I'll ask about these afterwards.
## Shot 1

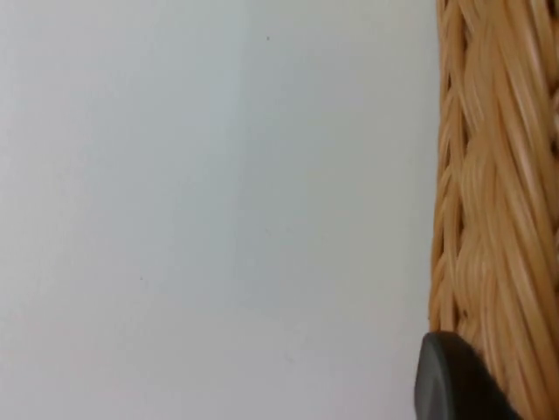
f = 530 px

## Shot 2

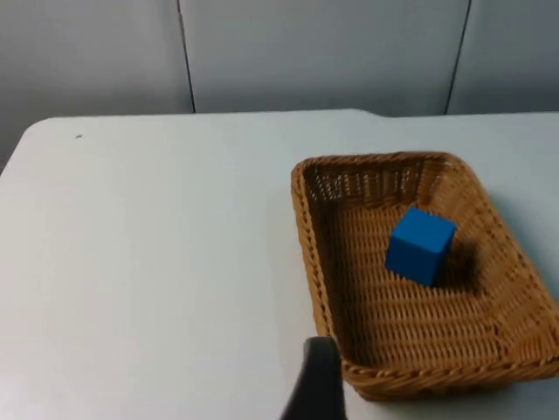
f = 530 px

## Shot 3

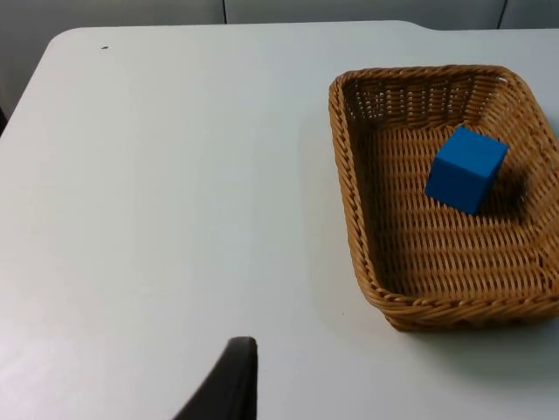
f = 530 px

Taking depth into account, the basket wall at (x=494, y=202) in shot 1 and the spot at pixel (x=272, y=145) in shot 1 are 7.9 cm apart.
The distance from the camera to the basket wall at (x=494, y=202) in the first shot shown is 11.2 cm.
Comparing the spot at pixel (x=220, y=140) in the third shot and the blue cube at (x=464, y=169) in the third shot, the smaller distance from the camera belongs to the blue cube at (x=464, y=169) in the third shot.
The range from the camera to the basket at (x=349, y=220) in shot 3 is 43.9 cm.
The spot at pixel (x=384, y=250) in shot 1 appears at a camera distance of 17.8 cm.
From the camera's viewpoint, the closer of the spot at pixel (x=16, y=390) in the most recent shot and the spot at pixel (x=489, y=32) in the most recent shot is the spot at pixel (x=16, y=390) in the most recent shot.
